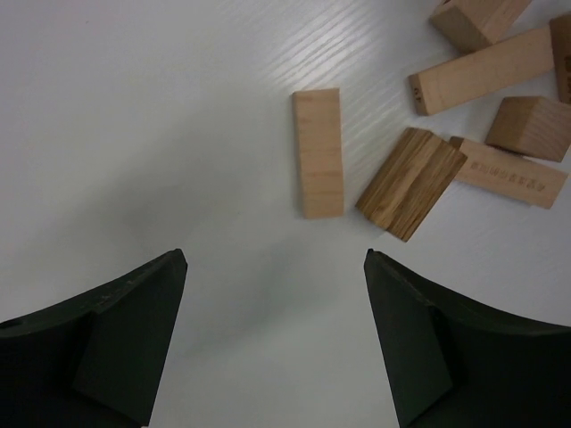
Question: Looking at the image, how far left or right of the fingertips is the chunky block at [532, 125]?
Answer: Close to 14.0 cm right.

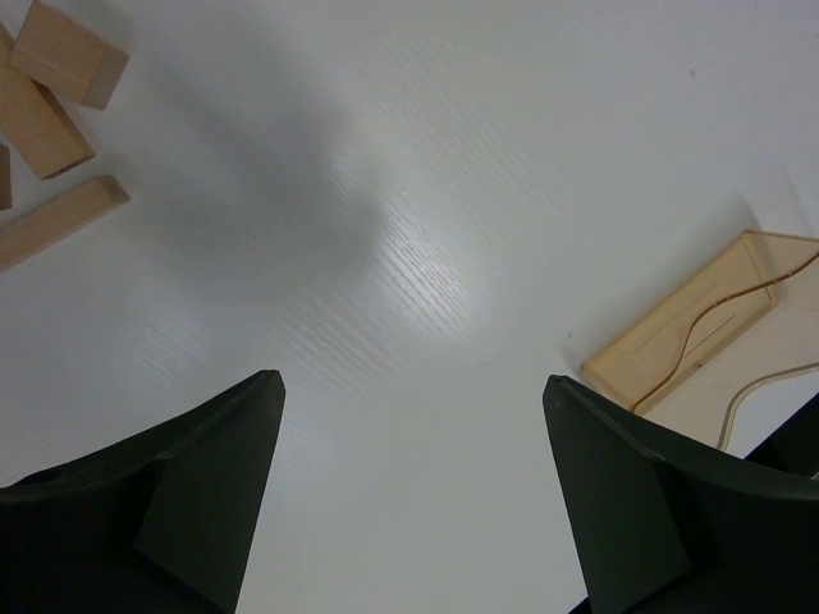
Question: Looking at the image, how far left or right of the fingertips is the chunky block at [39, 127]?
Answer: Close to 17.0 cm left.

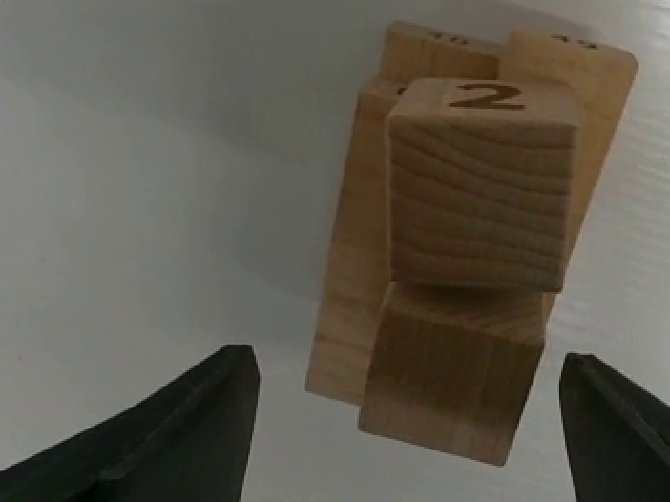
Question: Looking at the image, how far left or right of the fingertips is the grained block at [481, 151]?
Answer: Close to 1.3 cm right.

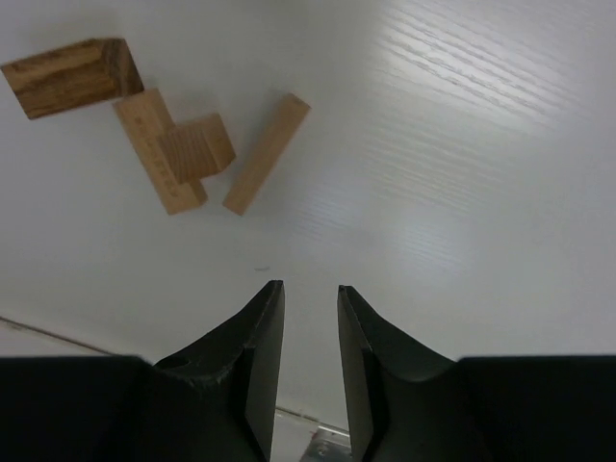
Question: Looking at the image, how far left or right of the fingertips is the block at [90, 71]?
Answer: Close to 11.3 cm left.

